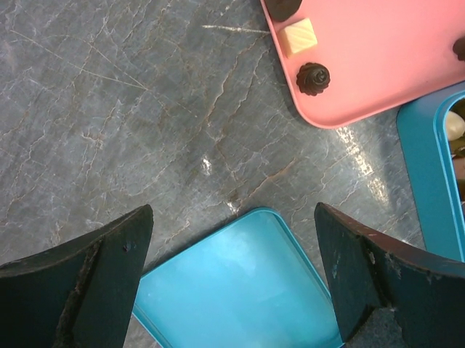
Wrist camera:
I need the approach-axis distance from the fingertips to the cream cube.
Answer: 16.1 centimetres.
the smooth pink tray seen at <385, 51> or the blue lid seen at <244, 288> closer to fingers
Answer: The blue lid.
hand lined up w/ the cream cube to within 3 centimetres? Answer yes or no.
Answer: No.
